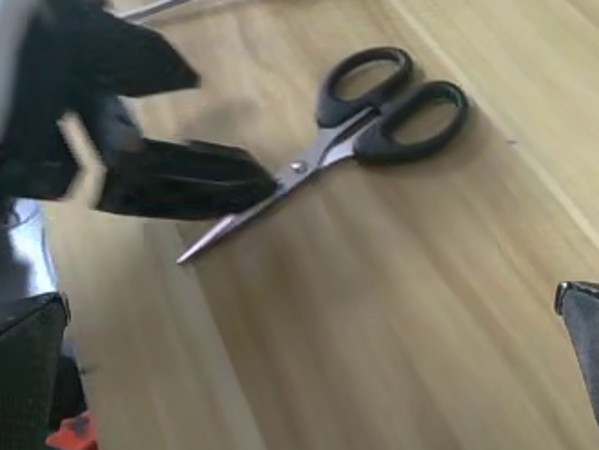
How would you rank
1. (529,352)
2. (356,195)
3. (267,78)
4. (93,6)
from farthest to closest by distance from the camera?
(267,78)
(356,195)
(529,352)
(93,6)

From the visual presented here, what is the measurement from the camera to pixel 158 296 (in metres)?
0.276

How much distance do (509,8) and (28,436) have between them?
31.3cm

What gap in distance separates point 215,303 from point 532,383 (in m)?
0.115

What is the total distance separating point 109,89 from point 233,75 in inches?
4.84

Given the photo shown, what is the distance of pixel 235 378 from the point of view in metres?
0.252

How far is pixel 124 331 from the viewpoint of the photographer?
0.270 m

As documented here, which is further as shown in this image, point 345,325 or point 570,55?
point 570,55

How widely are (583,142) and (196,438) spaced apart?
18.6 cm

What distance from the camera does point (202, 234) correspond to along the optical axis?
0.289 meters

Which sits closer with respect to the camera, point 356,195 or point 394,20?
point 356,195

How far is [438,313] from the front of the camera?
256 millimetres

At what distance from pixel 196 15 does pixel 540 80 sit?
0.173 metres

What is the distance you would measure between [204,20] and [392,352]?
0.207 m

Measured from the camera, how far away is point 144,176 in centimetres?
22.0

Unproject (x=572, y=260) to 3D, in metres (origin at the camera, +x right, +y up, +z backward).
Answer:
(0.096, -0.013, -0.260)

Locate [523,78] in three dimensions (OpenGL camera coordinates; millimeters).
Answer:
(95, 62, -313)

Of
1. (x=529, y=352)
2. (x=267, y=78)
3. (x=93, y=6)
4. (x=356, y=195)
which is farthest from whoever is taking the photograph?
(x=267, y=78)

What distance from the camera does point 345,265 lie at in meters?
0.272

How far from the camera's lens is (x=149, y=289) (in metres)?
0.279

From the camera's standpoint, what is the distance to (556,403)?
23.2 cm

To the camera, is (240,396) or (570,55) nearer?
(240,396)

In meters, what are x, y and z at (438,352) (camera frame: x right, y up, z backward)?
(0.047, -0.044, -0.247)
